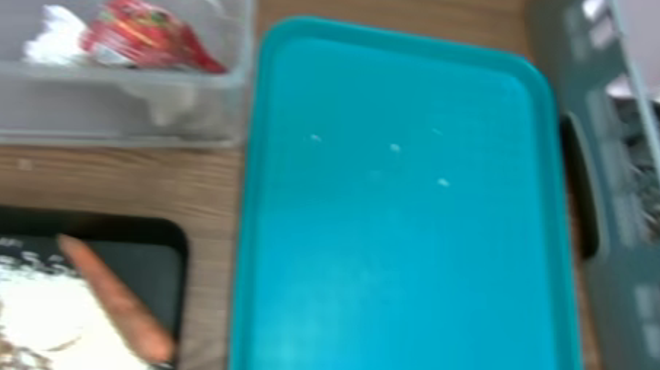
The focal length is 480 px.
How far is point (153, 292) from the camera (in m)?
0.367
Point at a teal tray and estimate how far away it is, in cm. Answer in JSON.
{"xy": [404, 369], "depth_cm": 39.4}
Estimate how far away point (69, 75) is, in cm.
29.6
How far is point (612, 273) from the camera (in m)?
0.429
